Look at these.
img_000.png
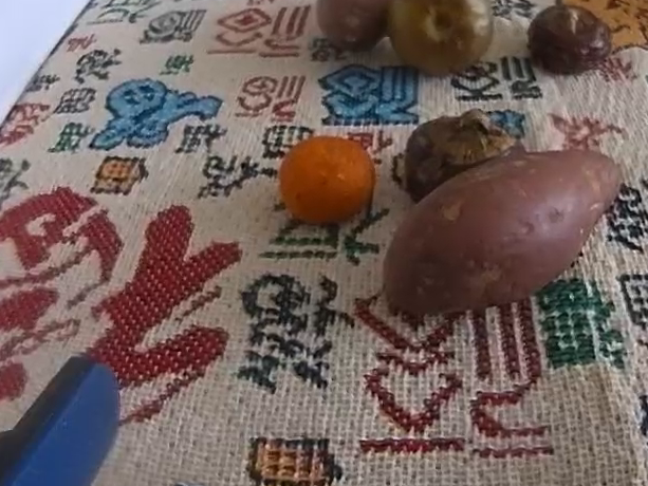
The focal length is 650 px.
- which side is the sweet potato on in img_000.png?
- Right
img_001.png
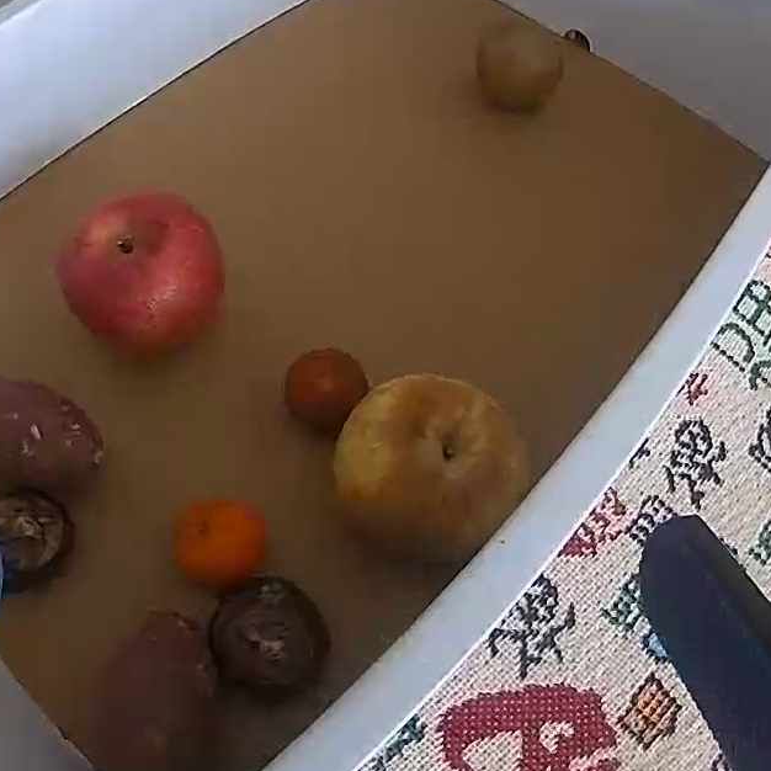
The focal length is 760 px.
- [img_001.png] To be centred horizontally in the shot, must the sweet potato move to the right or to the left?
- Right
